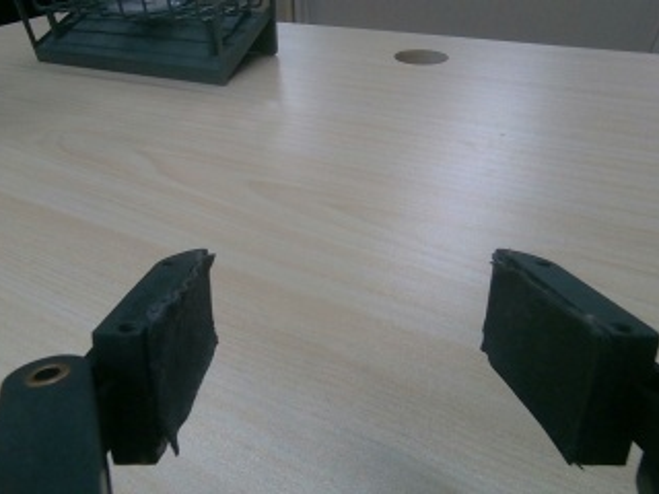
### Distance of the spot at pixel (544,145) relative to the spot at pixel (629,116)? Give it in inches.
Best guess: 3.4 inches.

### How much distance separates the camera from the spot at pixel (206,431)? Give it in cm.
The spot at pixel (206,431) sits about 14.9 centimeters away.

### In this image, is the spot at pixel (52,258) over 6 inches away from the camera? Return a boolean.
true

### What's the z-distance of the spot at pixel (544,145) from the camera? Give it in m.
Approximately 0.308 meters.

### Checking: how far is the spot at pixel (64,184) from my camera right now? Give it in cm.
Maybe 26.9 centimeters.

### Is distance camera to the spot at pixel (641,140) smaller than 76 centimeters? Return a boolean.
true

